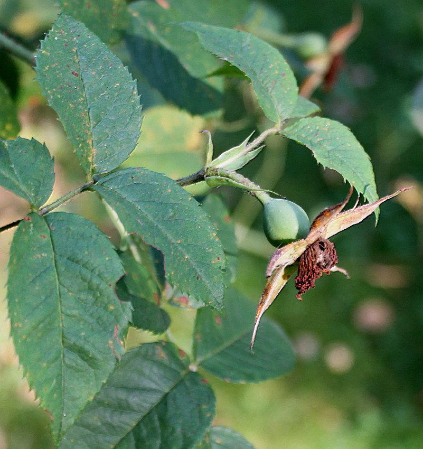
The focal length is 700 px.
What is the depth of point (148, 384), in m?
0.178
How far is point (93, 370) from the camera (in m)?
0.147
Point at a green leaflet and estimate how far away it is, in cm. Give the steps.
Location: (64, 310)
Edge pixels: (58, 212), (71, 424)
Size in the image = sqrt((71 - 58)^2 + (424 - 212)^2) = 212 px
True size: about 4.5 cm
Depth = focal length * true size / size in the image = 700 * 4.5 / 212 = 14.9 cm
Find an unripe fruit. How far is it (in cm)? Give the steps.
Location: (284, 222)
Edge pixels: (264, 204), (302, 238)
Size in the image = sqrt((302 - 264)^2 + (238 - 204)^2) = 51 px
True size: about 1.2 cm
Depth = focal length * true size / size in the image = 700 * 1.2 / 51 = 16.5 cm
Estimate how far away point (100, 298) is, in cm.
15.0
